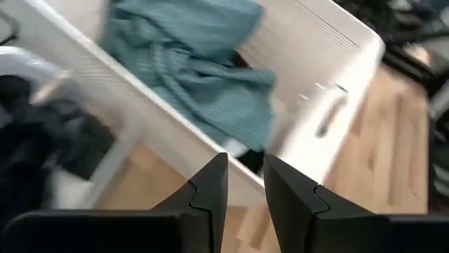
The sideways correction needed to align the end effector with the cloth at pixel (172, 39) is 8.6 centimetres to the left.
The gripper's remaining advance to be level with the cloth at pixel (172, 39) is 23.9 centimetres.
